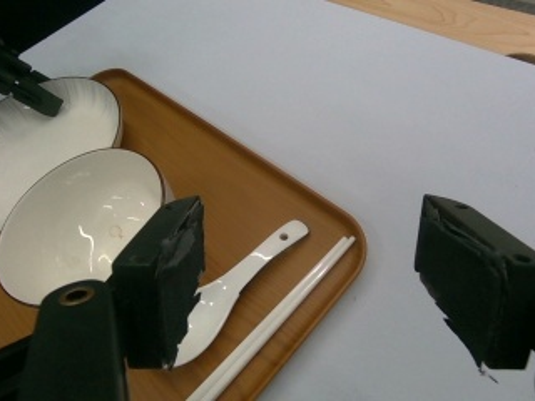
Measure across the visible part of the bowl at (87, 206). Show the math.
Real size ≈ 11.5 cm
Opposite edges: (15, 297), (134, 152)
Size in the image = √((134 - 15)² + (297 - 152)²) = 188 px
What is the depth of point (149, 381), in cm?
23.1
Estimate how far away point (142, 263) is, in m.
0.067
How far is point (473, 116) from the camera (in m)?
0.299
